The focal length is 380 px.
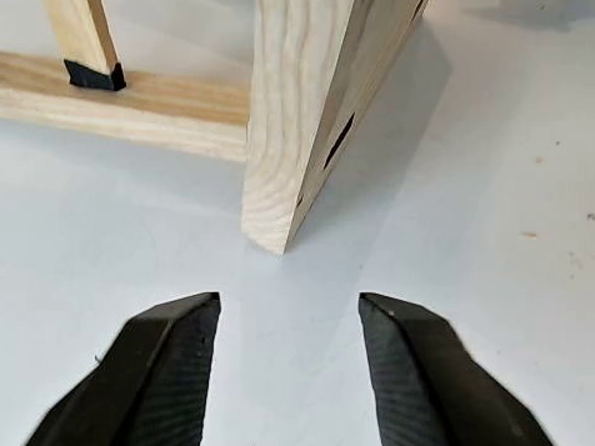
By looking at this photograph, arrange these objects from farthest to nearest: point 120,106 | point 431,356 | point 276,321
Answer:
point 120,106 → point 276,321 → point 431,356

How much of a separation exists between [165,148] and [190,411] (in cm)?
18.7

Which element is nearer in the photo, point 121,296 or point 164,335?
point 164,335

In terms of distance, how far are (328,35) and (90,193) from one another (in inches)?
6.11

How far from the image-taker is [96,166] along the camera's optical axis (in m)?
0.219

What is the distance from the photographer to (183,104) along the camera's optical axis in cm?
22.1

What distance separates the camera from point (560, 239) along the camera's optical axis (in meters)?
0.207

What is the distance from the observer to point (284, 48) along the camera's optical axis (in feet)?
0.411

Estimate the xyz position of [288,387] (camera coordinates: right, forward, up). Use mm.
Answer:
(-4, 152, -70)

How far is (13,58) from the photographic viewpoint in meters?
0.244

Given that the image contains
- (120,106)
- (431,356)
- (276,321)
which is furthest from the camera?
(120,106)

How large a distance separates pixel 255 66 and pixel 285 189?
0.048 metres

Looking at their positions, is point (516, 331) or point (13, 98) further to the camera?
point (13, 98)

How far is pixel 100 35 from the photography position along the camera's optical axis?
0.665ft

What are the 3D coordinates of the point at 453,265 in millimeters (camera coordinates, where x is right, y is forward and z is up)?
(79, 193, -22)

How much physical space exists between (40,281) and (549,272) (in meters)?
0.249

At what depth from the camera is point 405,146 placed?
24.4cm

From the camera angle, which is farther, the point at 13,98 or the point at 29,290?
the point at 13,98

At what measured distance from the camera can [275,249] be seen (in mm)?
191

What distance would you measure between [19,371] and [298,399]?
118mm

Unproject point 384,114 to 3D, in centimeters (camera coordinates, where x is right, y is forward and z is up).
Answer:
(5.6, 26.1, 6.9)

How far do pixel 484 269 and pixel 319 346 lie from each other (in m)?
0.095

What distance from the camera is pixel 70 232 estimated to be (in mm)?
192
